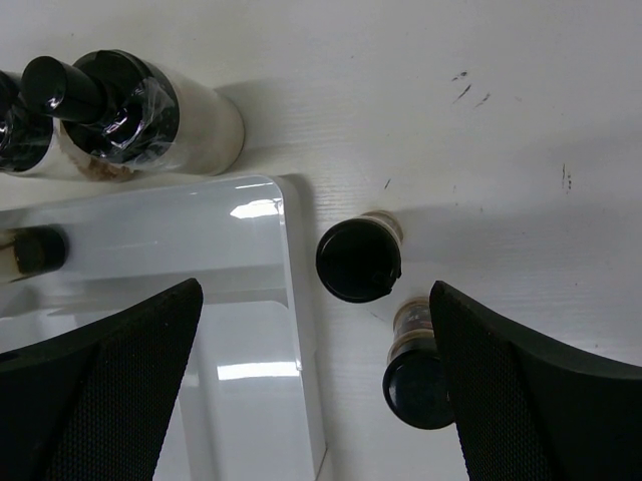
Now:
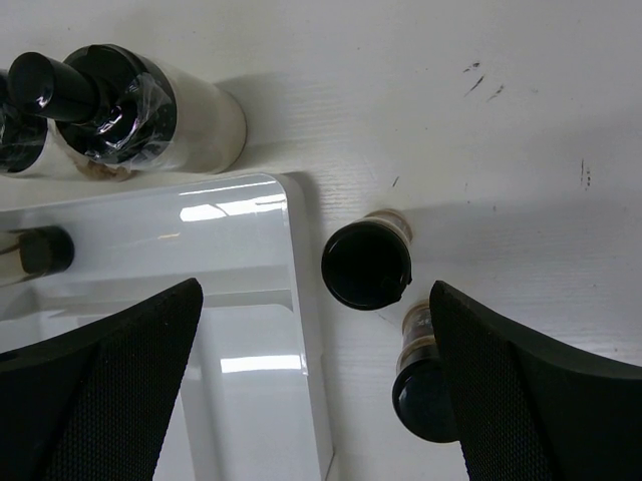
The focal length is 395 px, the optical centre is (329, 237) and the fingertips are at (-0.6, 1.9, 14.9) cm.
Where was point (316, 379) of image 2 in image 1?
[310, 374]
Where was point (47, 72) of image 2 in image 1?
[60, 75]
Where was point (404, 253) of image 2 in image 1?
[394, 248]
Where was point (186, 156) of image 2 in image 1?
[186, 158]
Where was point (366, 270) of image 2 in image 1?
[358, 264]
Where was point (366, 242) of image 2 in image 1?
[358, 237]
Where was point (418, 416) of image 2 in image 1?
[407, 404]
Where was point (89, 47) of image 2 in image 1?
[98, 52]
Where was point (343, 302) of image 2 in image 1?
[336, 294]
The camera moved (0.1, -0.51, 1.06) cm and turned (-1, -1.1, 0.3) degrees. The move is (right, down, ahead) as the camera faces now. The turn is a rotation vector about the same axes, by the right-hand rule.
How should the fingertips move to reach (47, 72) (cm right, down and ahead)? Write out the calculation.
In image 1: (60, 75)
Lens distortion: small
With the camera's turn undone = (60, 75) rotated by (1, 1.1, -0.3) degrees = (68, 70)
Shift in x = 68 − 47 = 21 px
Pixels from centre = 68 − 329 = -261 px
Depth = (focal length × move right − pixels from centre × move ahead) / shift = (395 × 0.1 − (-261) × 1.06) / 21 = (39.5 − (-276.66)) / 21 = 316.16 / 21 = 15.1 cm
Right of the camera ≈ -11.0 cm
Down from the camera ≈ -6.4 cm
From the fingertips = (right, down, depth) − fingertips = (-11.0, -6.4, 15.1) − (-0.6, 1.9, 14.9) = (-10.4, -8.3, 0.2) cm
Between the fingers? no
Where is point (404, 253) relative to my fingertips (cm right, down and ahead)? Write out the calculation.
In image 1: (394, 248)
Lens distortion: small
With the camera's turn undone = (394, 248) rotated by (1, 1.1, -0.3) degrees = (402, 241)
Shift in y = 241 − 253 = -12 px
Pixels from centre = 241 − 237 = 4 px
Depth = (focal length × move down − pixels from centre × move ahead) / shift = (395 × (-0.51) − 4 × 1.06) / (-12) = (-201.45 − 4.24) / (-12) = -205.69 / (-12) = 17.1 cm
Right of the camera = (x − centre x) × depth / focal length = (404 − 329) × 17.1 / 395 = 3.2 cm
Down from the camera = (y − centre y) × depth / focal length = (253 − 237) × 17.1 / 395 = 0.7 cm
From the fingertips = (right, down, depth) − fingertips = (3.2, 0.7, 17.1) − (-0.6, 1.9, 14.9) = (3.8, -1.2, 2.2) cm
Between the fingers? no
